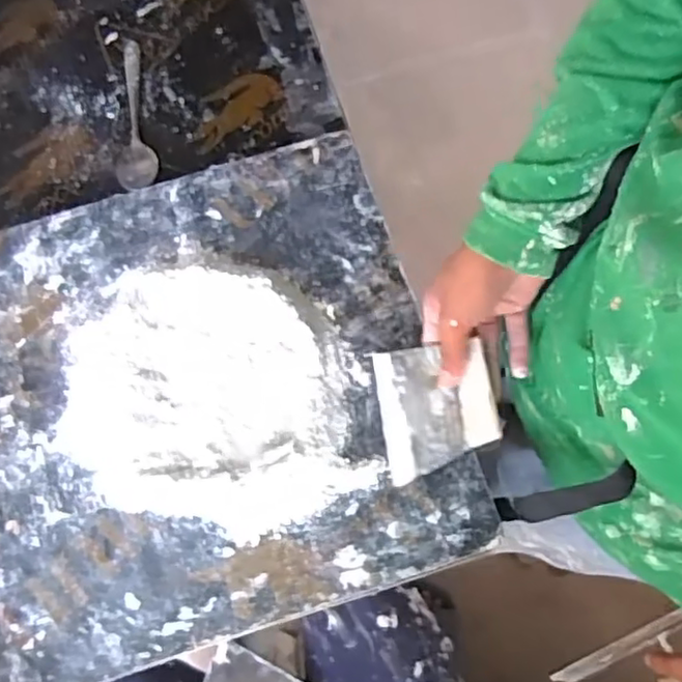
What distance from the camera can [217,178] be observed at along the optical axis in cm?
64.7

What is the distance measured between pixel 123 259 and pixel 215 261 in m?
0.09

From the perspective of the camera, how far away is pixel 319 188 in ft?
2.12

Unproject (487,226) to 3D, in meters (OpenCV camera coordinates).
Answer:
(0.099, -0.075, 0.464)

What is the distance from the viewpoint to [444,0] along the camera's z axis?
168.4cm

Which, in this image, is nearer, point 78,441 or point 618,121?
point 618,121

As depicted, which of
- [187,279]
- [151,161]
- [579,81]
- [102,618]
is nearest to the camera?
[579,81]

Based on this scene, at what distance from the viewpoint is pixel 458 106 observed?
1.65 metres

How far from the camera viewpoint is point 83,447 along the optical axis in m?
0.56

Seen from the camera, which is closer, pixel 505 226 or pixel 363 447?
pixel 505 226

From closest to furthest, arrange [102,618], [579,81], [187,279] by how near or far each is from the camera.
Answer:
[579,81]
[102,618]
[187,279]

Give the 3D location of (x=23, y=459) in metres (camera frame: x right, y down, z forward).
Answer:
(-0.271, 0.102, 0.562)

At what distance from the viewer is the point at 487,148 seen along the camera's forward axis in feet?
5.29

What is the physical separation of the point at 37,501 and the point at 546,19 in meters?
1.63

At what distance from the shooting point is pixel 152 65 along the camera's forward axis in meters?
0.71

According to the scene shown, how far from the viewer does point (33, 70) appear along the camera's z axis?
70.4 cm

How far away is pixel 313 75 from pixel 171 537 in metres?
0.47

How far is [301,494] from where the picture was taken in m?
0.55

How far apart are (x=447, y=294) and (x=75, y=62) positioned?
0.48 m

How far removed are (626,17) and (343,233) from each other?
0.29 m

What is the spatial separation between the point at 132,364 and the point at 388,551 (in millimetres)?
265

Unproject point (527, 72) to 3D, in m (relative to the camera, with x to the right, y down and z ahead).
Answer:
(0.440, -0.630, 1.669)
